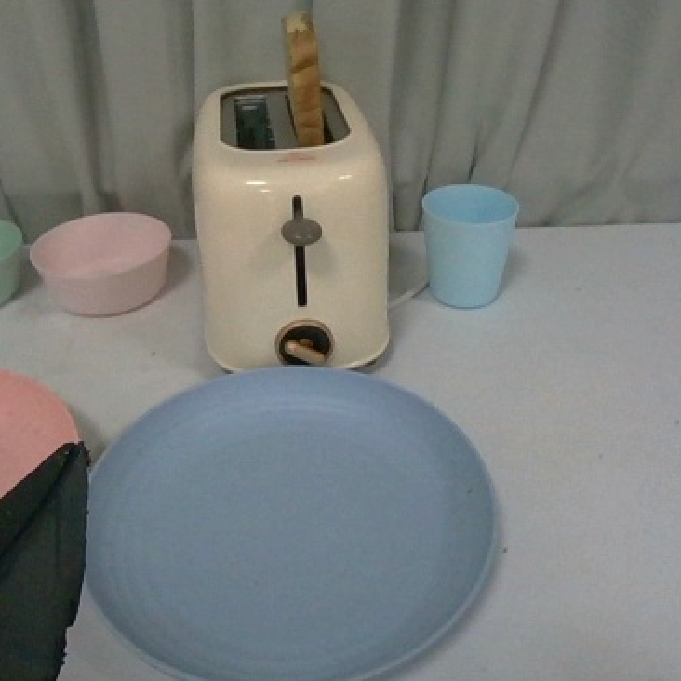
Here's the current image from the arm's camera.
The hand-frame displacement from the fingertips to the blue plate seen at (285, 523) is 1.7 centimeters left, 26.0 centimeters down and 21.9 centimeters forward.
